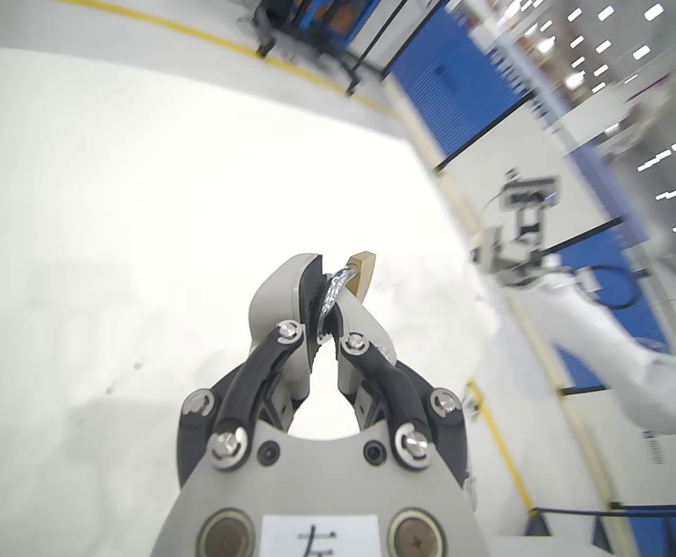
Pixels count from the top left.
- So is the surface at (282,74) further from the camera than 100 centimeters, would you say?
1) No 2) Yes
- 2
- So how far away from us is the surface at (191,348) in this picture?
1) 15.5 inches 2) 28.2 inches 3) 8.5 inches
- 3
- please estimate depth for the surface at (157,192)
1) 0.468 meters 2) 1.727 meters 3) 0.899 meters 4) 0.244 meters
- 4
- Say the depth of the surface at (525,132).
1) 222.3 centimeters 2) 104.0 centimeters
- 1
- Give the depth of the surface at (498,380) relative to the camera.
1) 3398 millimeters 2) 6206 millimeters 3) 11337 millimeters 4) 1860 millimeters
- 4
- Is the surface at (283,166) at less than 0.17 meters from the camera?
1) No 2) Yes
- 1
